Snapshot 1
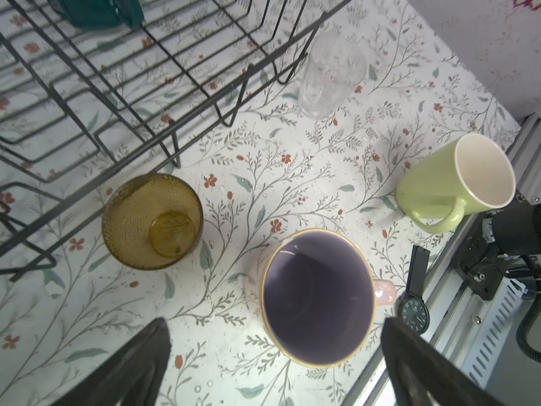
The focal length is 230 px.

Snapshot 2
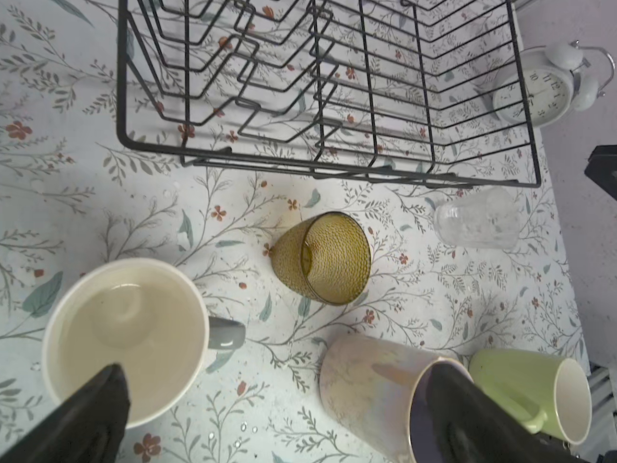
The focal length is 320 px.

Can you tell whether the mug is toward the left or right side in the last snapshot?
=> right
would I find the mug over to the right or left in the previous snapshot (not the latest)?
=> right
